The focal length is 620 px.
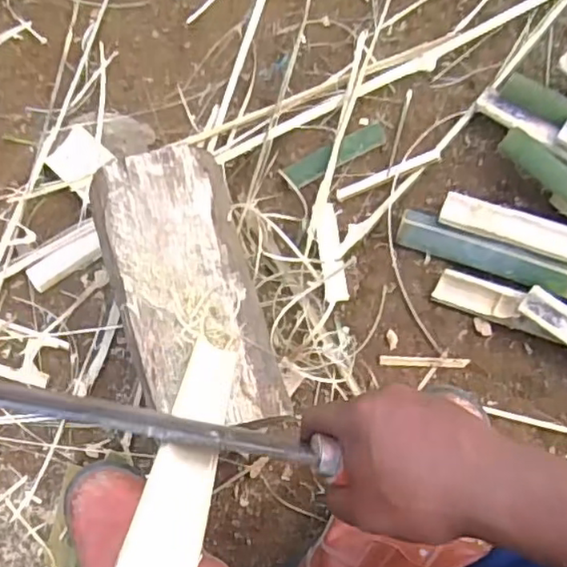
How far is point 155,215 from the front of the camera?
1.887 ft

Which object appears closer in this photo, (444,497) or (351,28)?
(444,497)

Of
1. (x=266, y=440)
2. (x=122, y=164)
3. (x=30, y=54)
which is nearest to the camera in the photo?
(x=266, y=440)

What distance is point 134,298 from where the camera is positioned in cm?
55.6

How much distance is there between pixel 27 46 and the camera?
30.16 inches

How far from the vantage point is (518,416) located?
0.652 meters

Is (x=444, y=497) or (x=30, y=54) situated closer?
(x=444, y=497)

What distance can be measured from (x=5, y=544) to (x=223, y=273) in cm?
39.9

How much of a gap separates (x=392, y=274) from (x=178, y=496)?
0.435 meters

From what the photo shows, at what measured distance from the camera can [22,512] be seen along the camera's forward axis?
628mm

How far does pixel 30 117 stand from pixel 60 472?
1.354ft

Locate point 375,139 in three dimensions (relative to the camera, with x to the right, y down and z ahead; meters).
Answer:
(0.096, -0.149, 0.727)

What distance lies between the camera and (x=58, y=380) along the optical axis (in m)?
0.666

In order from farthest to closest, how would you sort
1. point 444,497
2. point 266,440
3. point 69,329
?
point 69,329 > point 266,440 > point 444,497

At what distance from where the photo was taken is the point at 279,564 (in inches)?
24.31

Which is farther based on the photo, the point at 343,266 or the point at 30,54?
the point at 30,54

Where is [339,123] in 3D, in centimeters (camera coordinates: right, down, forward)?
(5.6, -16.6, 72.5)

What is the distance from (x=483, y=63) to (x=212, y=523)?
1.901 feet

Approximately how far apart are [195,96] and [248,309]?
30.9 cm

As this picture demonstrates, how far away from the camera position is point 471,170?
728 millimetres

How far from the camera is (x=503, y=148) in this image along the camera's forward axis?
2.277 ft

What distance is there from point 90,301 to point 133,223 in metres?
0.165

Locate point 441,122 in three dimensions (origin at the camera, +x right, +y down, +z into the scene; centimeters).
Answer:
(16.7, -16.5, 73.6)
